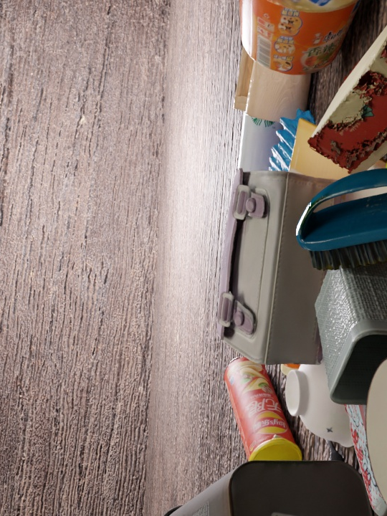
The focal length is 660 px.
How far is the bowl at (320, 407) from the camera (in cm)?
72.3
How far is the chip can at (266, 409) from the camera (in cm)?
94.8
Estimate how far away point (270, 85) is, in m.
0.861
